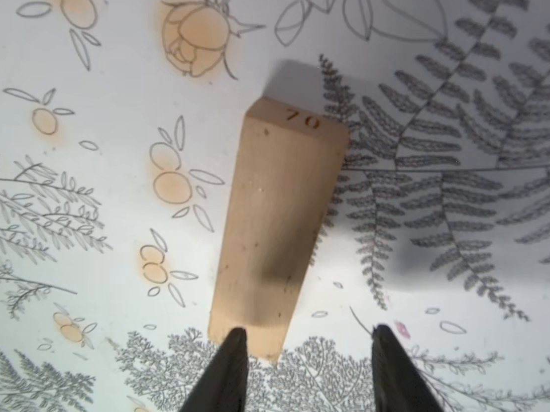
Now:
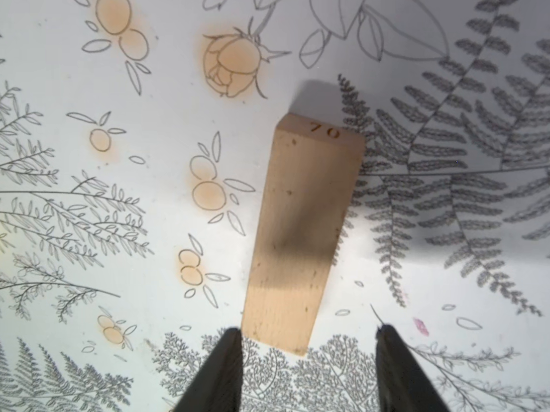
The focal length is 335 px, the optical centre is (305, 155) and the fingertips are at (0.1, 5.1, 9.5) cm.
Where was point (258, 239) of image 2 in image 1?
[226, 238]
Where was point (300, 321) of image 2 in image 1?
[273, 327]
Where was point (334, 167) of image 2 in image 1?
[312, 162]
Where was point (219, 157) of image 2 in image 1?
[183, 145]
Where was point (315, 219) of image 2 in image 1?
[291, 218]
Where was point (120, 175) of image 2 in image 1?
[70, 162]
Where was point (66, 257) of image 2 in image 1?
[14, 250]
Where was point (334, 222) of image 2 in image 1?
[312, 222]
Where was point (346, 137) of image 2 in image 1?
[326, 128]
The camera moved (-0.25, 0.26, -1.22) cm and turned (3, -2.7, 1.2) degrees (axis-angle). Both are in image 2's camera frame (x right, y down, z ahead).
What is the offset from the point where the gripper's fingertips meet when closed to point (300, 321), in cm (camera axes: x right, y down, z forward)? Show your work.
In image 1: (273, 327)
Lens distortion: small
Corrected for the turn = (273, 327) rotated by (-3, 2.7, -1.2) degrees = (292, 350)
Shift in y = 350 − 321 = 29 px
Pixels from centre = 350 − 155 = 195 px
Depth = (focal length × move down − pixels from centre × move ahead) ÷ shift = (335 × 0.26 − 195 × (-1.22)) ÷ 29 = (87.1 − (-237.9)) ÷ 29 = 325 ÷ 29 = 11.2 cm
Right of the camera ≈ -0.2 cm
Down from the camera ≈ 5.2 cm
From the fingertips = (right, down, depth) − fingertips = (-0.2, 5.2, 11.2) − (0.1, 5.1, 9.5) = (-0.3, 0.1, 1.7) cm
Between the fingers? maybe
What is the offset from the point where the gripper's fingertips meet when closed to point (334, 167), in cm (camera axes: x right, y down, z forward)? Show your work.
In image 1: (312, 162)
Lens distortion: small
Corrected for the turn = (312, 162) rotated by (-3, 2.7, -1.2) degrees = (328, 179)
Shift in y = 179 − 167 = 12 px
Pixels from centre = 179 − 155 = 24 px
Depth = (focal length × move down − pixels from centre × move ahead) ÷ shift = (335 × 0.26 − 24 × (-1.22)) ÷ 12 = (87.1 − (-29.28)) ÷ 12 = 116.38 ÷ 12 = 9.7 cm
Right of the camera = (x − centre x) × depth ÷ focal length = (334 − 305) × 9.7 ÷ 335 = 0.8 cm
Down from the camera = (y − centre y) × depth ÷ focal length = (167 − 155) × 9.7 ÷ 335 = 0.3 cm
From the fingertips = (right, down, depth) − fingertips = (0.8, 0.3, 9.7) − (0.1, 5.1, 9.5) = (0.7, -4.8, 0.2) cm
Between the fingers? no
